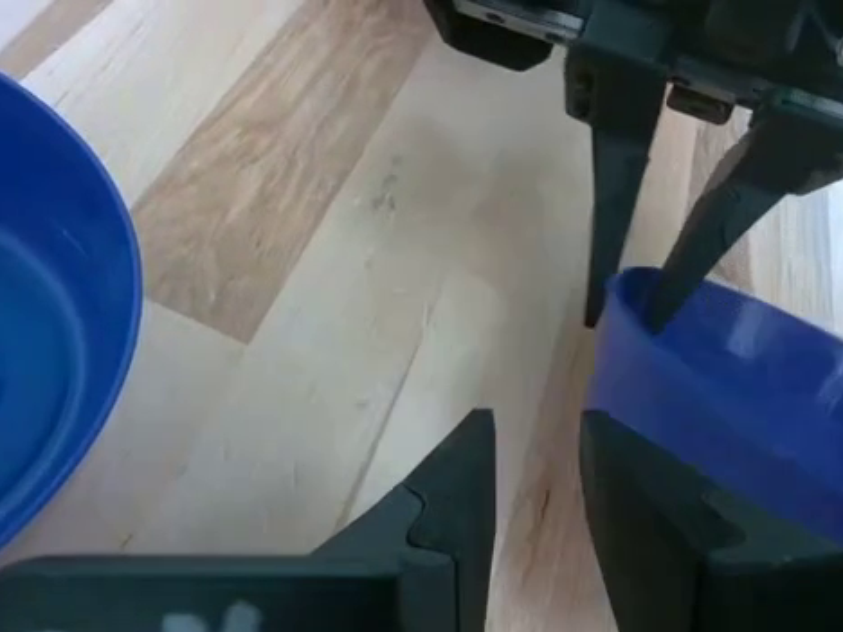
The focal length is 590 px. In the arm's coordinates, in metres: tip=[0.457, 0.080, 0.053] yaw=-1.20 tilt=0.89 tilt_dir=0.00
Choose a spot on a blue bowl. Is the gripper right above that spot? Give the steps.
Blue bowl: pixel (20, 251)
Going straight down, the gripper lands at: (425, 484)
Error right in the picture ≈ -0.107 m
Error up in the picture ≈ 0.046 m
Picture right, in the arm's axes = (cos(yaw), sin(yaw)) = (cos(-1.20), sin(-1.20)) = (0.362, -0.932)
Picture up, in the arm's axes = (-sin(yaw), cos(yaw)) = (0.932, 0.362)
Move = error right · picture right + error up · picture up = -0.107 · (0.362, -0.932) + 0.046 · (0.932, 0.362) = (0.004, 0.116) m
Goal = tip + move = (0.457, 0.080) + (0.004, 0.116) = (0.461, 0.196) m
Length of the move = √(0.004² + 0.116²) = 0.116 m
Lined up (within 0.02 m)? 0.116 ≥ 0.02, so no
